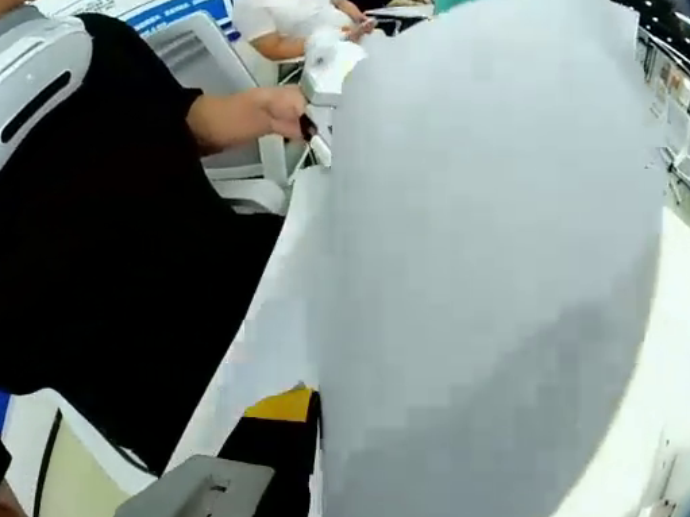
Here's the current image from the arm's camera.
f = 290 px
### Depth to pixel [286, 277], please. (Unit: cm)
28.4

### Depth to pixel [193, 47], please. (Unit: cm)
39.6

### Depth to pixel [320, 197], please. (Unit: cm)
33.3

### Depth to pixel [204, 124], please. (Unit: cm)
34.7

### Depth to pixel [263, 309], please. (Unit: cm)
26.7

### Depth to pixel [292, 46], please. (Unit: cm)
89.0

